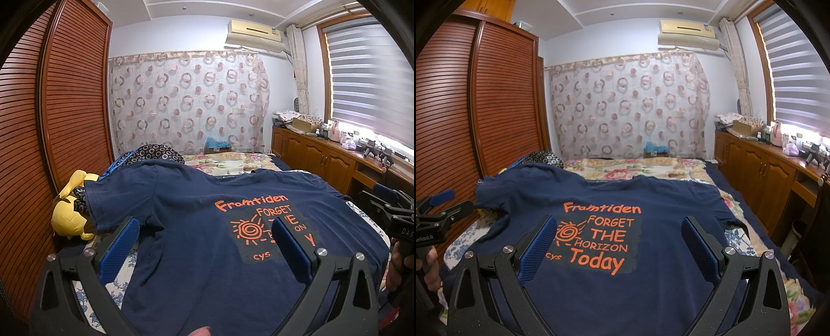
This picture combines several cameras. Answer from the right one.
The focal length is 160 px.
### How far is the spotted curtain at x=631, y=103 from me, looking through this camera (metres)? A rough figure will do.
2.03 m

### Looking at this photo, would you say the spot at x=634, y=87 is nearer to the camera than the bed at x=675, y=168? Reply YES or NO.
NO

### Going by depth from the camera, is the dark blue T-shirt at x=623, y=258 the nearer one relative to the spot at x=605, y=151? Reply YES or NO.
YES

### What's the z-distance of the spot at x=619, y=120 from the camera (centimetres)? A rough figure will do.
213 cm

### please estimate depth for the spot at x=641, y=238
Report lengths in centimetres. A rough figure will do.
28 cm

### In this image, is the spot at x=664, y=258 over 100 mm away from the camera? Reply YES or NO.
YES

